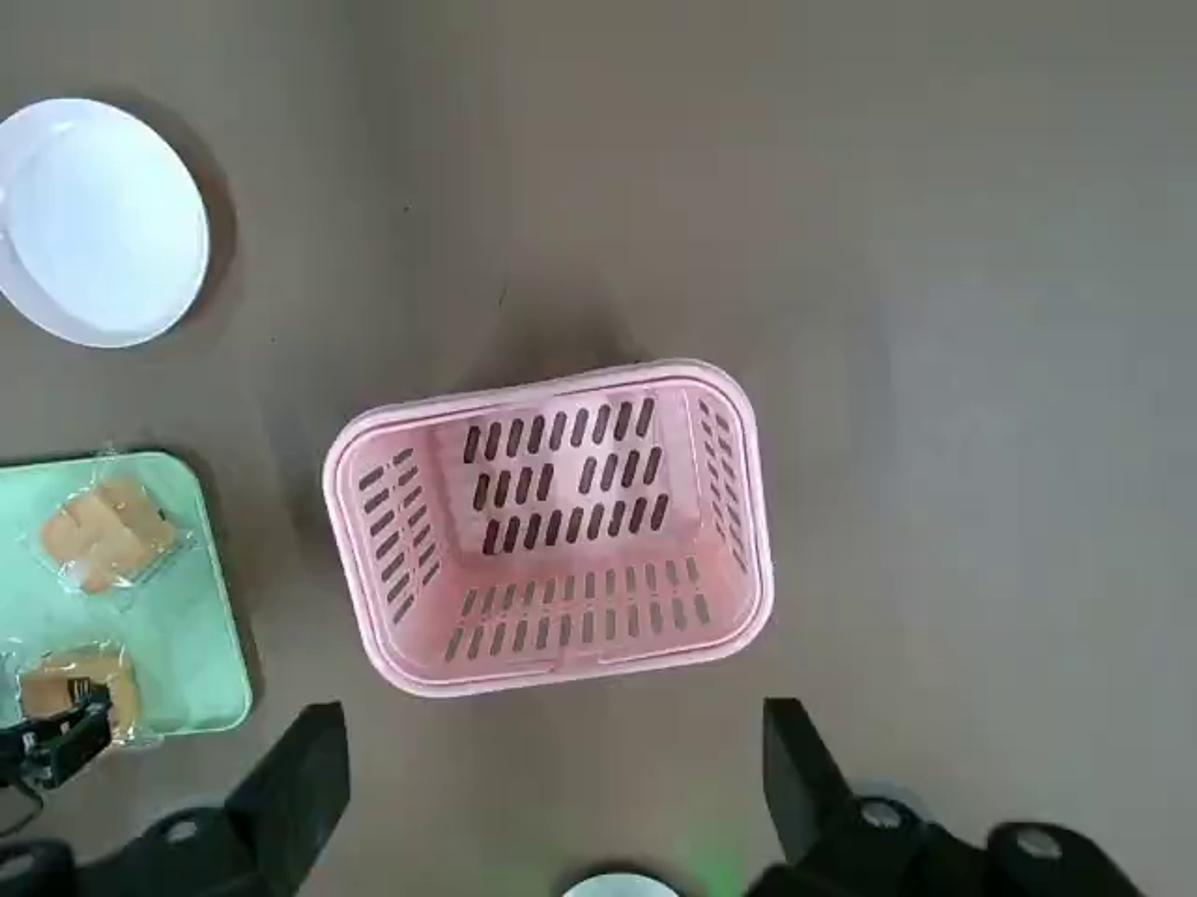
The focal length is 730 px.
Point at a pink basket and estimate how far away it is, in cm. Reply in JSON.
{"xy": [554, 531], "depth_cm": 62.4}
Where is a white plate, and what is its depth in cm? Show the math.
Position in the image: (101, 206)
Endpoints: (104, 105), (104, 346)
Span in pixels = 346 - 105 = 241 px
Real span ~ 18.4 cm
Depth = focal length * real span / span in pixels = 730 * 18.4 / 241 = 55.7 cm
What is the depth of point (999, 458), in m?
0.596
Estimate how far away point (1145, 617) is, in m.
0.624
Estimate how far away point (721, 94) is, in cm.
53.8
